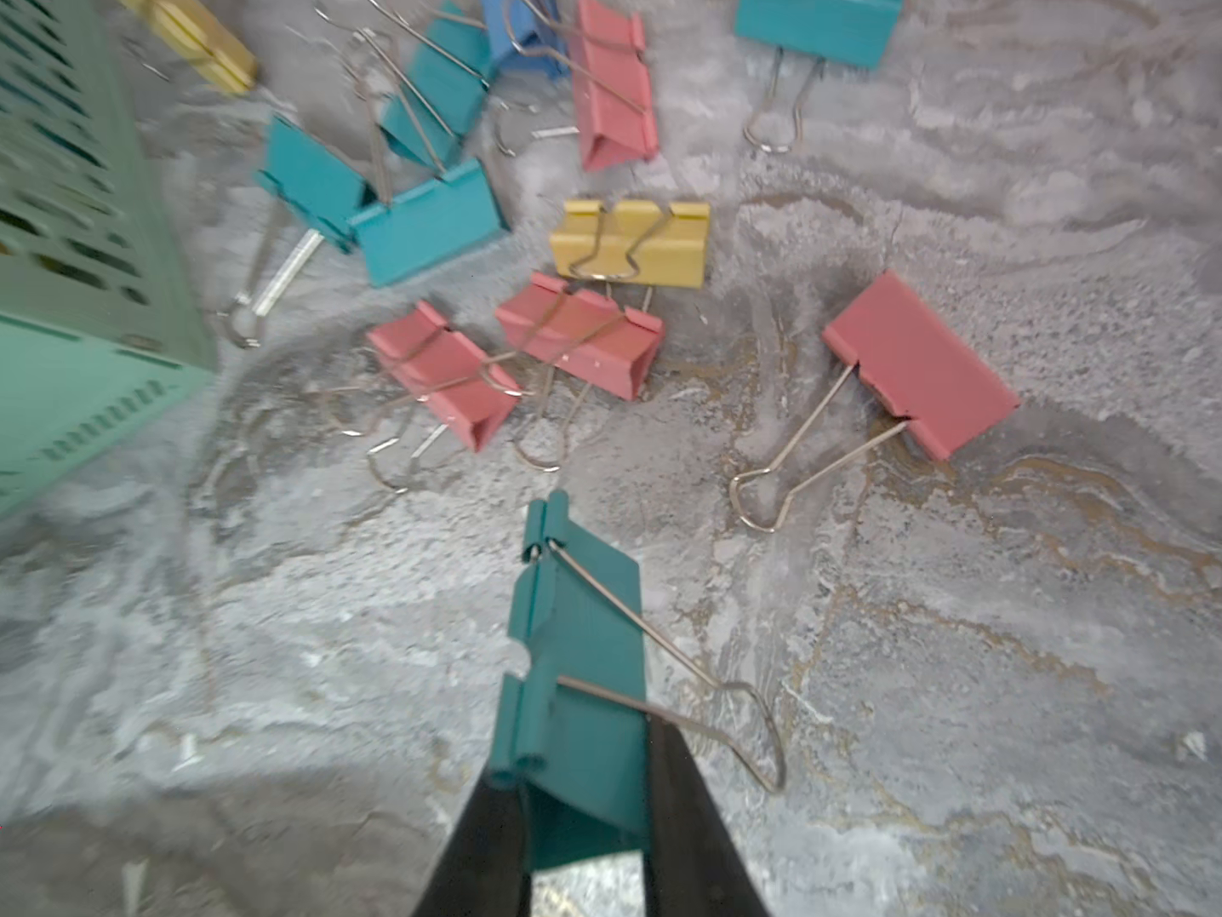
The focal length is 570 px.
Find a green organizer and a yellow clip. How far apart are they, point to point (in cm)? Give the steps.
Green organizer: pixel (37, 341), depth ~ 17.1 cm
Yellow clip: pixel (650, 234), depth ~ 18.7 cm
Gap in the image plane ~ 18.9 cm
Depth gap = 18.7 - 17.1 = 1.6 cm
Total distance = sqrt(gap in the image plane**2 + depth gap**2) = sqrt(18.9**2 + 1.6**2) = 19.0 cm
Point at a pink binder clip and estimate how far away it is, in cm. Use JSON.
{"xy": [945, 398], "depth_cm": 16.8}
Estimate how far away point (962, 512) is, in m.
0.176
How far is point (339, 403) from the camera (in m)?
0.218
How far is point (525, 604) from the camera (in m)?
0.091
